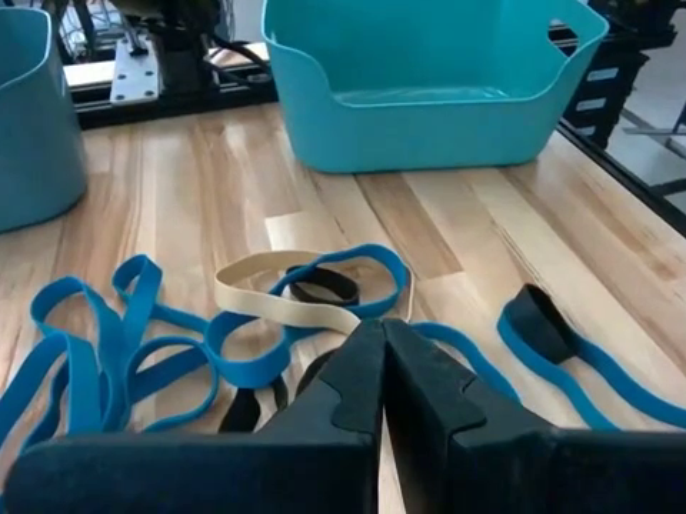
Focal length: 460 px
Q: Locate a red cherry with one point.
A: Not in frame.
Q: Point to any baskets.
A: [433, 86]
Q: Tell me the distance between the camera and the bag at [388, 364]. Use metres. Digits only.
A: Not visible.
